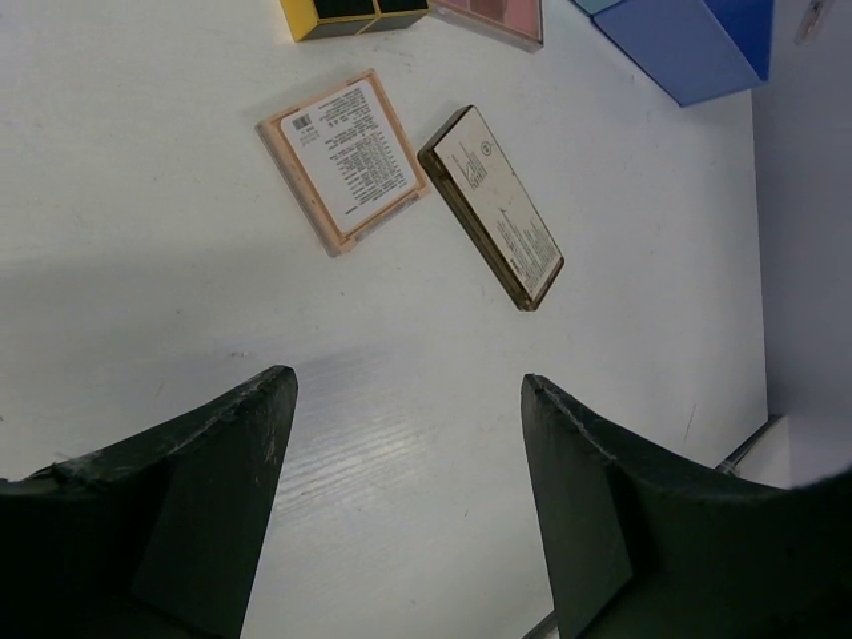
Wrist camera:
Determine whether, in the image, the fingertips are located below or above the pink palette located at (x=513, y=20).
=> Below
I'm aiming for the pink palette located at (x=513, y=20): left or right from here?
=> Right
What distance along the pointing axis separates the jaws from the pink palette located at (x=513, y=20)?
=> About 28.5 centimeters
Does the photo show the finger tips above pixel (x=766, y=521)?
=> Yes
